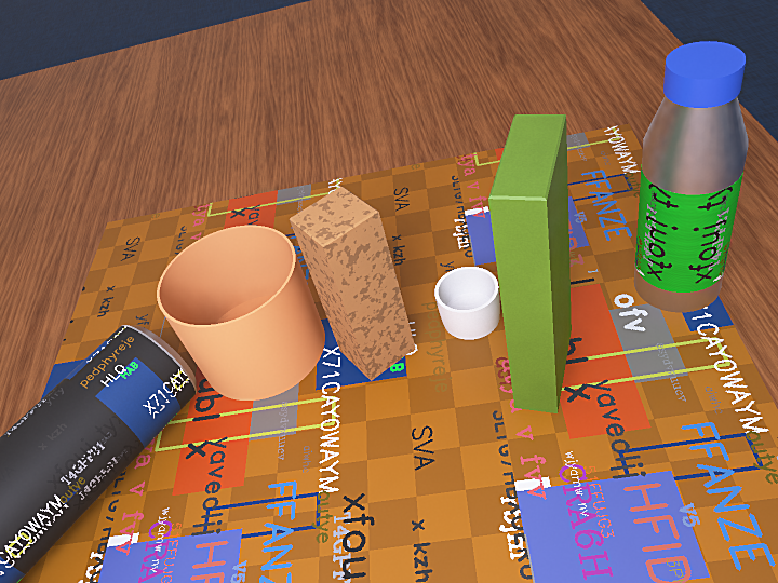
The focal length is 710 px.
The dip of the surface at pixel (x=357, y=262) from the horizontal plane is 90 degrees.
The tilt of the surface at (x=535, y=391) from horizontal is 90 degrees.
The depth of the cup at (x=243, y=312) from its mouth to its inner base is 0.053m.
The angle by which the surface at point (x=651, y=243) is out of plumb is 0 degrees.
